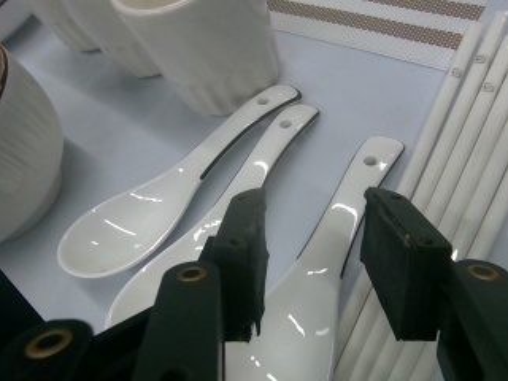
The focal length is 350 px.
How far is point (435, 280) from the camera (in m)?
0.072
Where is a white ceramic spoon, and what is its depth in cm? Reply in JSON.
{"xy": [121, 230], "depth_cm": 15.6}
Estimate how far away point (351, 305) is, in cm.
12.9
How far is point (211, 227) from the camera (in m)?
0.146
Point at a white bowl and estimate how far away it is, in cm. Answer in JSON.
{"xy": [5, 178], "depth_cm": 14.2}
